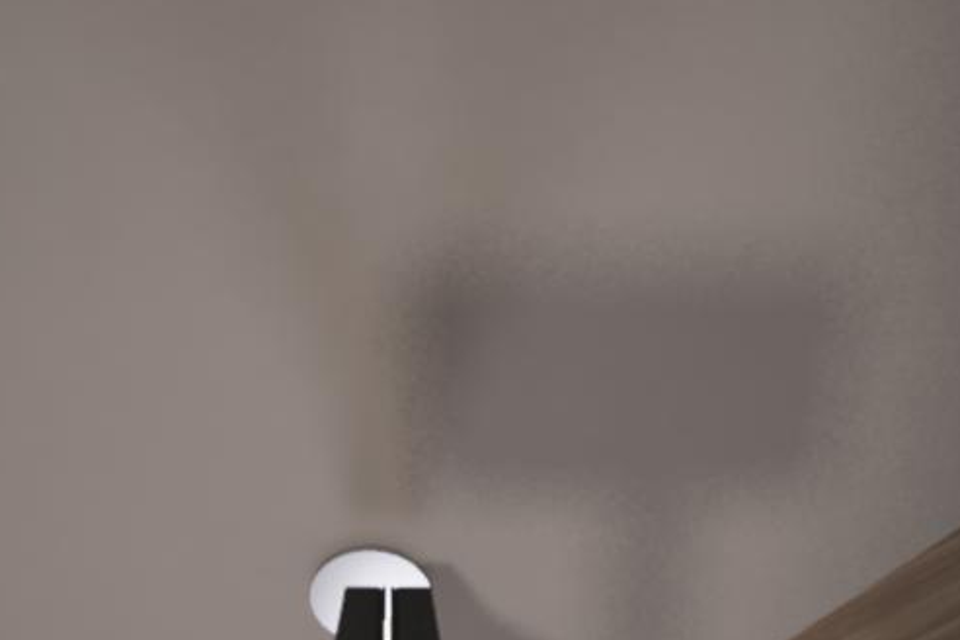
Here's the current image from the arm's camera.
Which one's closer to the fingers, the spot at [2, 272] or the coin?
the coin
